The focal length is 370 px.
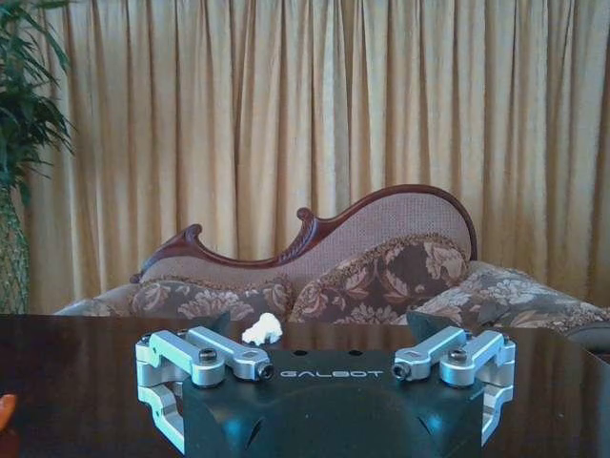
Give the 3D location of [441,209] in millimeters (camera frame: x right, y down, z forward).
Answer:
(658, -102, 1739)

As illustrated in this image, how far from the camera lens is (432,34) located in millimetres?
2238

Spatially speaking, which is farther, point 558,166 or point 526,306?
point 558,166

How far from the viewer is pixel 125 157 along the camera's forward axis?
8.024 ft

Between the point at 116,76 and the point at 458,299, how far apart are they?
7.921ft

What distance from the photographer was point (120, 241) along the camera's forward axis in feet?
8.23

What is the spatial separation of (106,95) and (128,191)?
2.081 feet

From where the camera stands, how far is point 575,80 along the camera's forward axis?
219.2 centimetres

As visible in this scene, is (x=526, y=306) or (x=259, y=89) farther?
(x=259, y=89)

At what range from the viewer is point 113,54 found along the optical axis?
7.846 ft

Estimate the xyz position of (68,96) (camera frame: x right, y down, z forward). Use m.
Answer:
(-1.527, -0.883, 2.427)

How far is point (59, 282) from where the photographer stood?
255.5cm

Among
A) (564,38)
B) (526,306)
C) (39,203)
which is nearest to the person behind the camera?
(526,306)

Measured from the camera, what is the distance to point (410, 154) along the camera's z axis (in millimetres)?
2310

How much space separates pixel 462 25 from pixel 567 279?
167.5cm

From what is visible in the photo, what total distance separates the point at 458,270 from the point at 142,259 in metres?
1.98

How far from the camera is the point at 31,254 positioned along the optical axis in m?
2.55

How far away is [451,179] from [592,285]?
1.07 meters

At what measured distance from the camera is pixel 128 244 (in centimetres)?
250.8

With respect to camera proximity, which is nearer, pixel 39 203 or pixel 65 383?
pixel 65 383

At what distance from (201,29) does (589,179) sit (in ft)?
8.35

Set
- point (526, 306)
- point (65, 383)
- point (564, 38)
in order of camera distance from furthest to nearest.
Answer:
point (564, 38) > point (526, 306) > point (65, 383)

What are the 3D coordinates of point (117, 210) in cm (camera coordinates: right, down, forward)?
(-122.5, -14.0, 248.6)
